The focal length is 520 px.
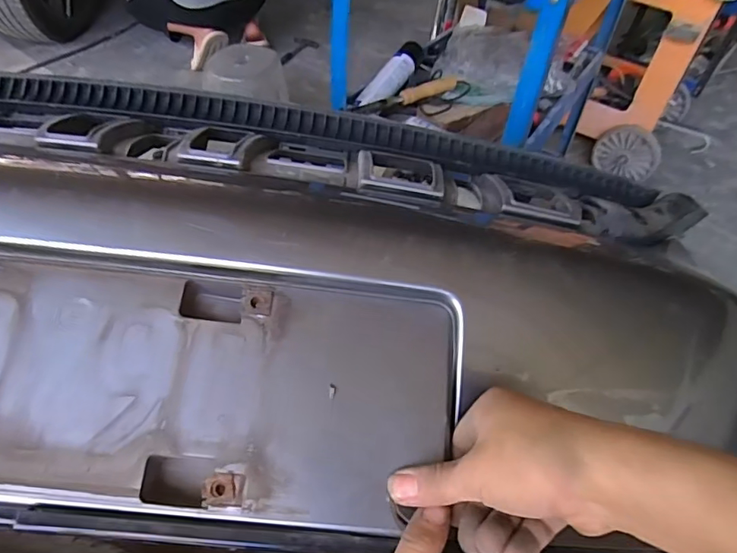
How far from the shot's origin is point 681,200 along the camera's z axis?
0.53 metres

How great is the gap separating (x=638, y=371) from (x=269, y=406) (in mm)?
494

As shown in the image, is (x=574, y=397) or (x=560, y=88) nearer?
(x=574, y=397)

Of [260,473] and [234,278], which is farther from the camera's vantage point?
[234,278]

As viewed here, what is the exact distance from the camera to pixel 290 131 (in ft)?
1.58

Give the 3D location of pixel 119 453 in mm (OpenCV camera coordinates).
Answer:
(-149, 106, 311)

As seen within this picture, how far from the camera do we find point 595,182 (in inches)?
20.75

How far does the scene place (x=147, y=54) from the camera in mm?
2006

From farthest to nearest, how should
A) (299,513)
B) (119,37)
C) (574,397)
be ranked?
(119,37) > (574,397) > (299,513)

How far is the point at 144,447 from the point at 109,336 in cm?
7.5

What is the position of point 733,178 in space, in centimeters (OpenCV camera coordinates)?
(132.1, -35.6, 188.0)

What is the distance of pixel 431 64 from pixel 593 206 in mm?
777

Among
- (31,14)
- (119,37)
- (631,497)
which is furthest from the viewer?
(119,37)

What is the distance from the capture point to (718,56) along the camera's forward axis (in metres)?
2.07

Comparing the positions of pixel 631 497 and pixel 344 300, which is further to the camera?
pixel 344 300

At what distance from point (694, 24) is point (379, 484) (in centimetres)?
156.0

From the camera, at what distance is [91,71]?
188.8cm

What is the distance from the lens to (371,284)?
352 mm

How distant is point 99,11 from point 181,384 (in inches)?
90.83

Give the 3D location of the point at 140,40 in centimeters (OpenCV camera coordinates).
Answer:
(-90.2, -93.2, 205.2)

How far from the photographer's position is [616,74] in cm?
178.6

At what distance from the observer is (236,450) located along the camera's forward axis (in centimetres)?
31.6

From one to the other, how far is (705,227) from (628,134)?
0.38 meters
